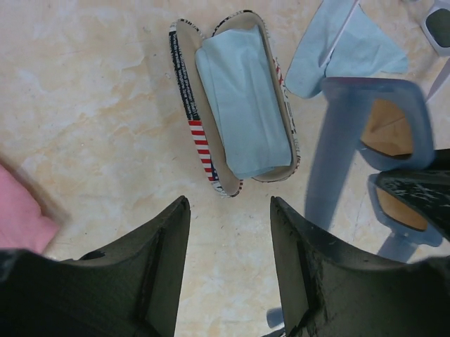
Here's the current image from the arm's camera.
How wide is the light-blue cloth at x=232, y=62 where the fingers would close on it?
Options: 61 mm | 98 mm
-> 61 mm
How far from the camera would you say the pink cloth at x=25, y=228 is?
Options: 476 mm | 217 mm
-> 217 mm
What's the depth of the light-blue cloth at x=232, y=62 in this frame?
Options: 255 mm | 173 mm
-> 255 mm
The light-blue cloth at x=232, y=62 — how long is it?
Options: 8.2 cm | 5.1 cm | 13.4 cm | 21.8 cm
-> 13.4 cm
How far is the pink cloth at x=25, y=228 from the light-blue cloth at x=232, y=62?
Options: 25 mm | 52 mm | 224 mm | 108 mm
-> 224 mm
